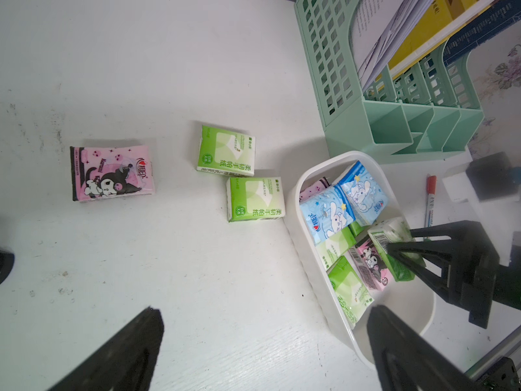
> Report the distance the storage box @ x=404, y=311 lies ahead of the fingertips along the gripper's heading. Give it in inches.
Approximately 6.2 inches
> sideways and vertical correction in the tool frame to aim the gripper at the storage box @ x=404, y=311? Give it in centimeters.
Right: 20.8 centimeters, down: 21.2 centimeters
